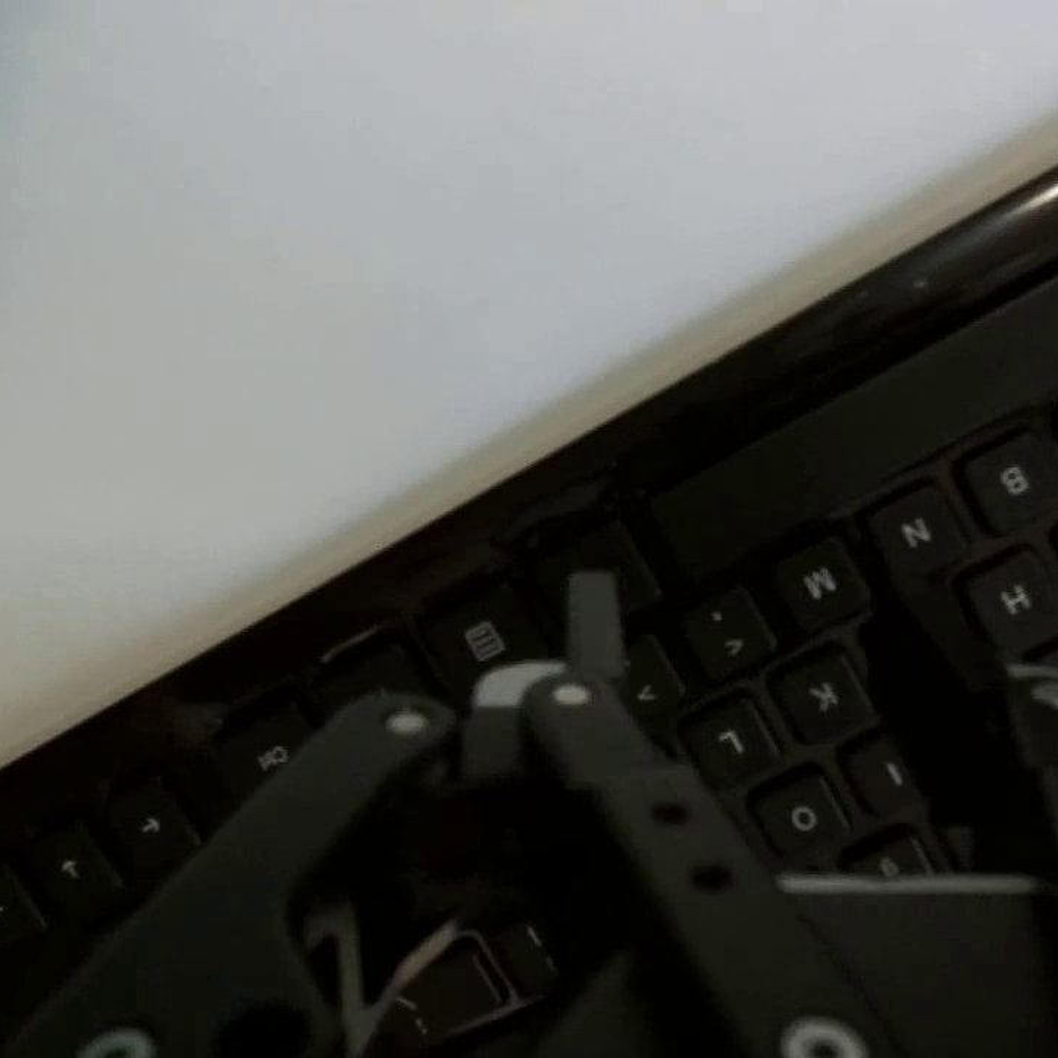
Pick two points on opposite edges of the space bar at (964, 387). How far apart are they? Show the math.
Physical size ≈ 1.6 cm
Opposite edges: (940, 343), (985, 424)
Size in pixels = √((985 − 940)² + (424 − 343)²) = 93 px
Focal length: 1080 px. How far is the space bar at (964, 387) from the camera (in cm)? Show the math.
Depth = focal length × physical size ÷ size in pixels = 1080 × 1.6 ÷ 93 = 18.6 cm
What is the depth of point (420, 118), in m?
0.19
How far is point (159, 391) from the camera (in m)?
0.20
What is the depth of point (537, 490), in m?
0.19
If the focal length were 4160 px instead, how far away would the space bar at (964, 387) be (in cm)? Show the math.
Depth = focal length × physical size ÷ size in pixels = 4160 × 1.6 ÷ 93 = 71.6 cm
